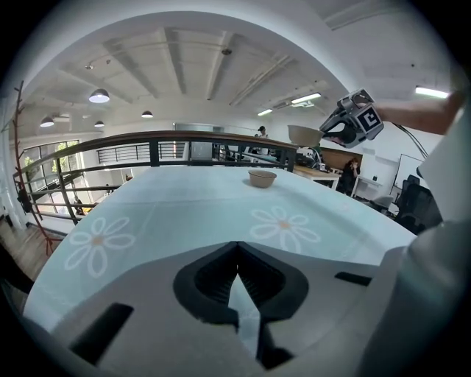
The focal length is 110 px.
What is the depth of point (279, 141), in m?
0.977
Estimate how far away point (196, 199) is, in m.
0.302
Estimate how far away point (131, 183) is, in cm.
34.7
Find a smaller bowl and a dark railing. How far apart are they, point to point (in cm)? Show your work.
Smaller bowl: pixel (262, 177), depth ≈ 40.2 cm
Dark railing: pixel (184, 140), depth ≈ 73.3 cm
Offset in the image plane ≈ 56.4 cm
Depth offset = 73.3 − 40.2 = 33.1 cm
Distance = √(offset in the image plane² + depth offset²) = √(56.4² + 33.1²) = 65.4 cm
